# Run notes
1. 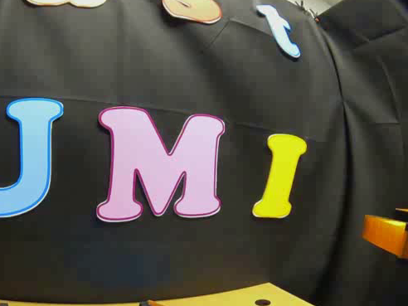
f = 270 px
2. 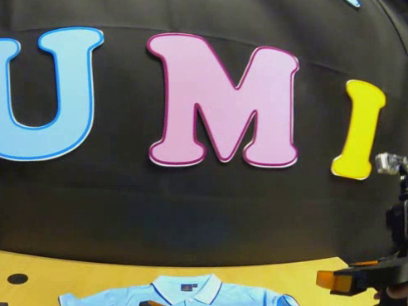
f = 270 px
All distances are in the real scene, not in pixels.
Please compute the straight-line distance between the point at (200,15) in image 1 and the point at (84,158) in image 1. 65cm.
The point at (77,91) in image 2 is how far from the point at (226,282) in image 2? 60cm.
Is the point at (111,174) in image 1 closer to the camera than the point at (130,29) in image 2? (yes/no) No.
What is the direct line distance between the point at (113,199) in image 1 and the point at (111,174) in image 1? 7cm.
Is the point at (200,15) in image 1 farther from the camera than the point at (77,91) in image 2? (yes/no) Yes.
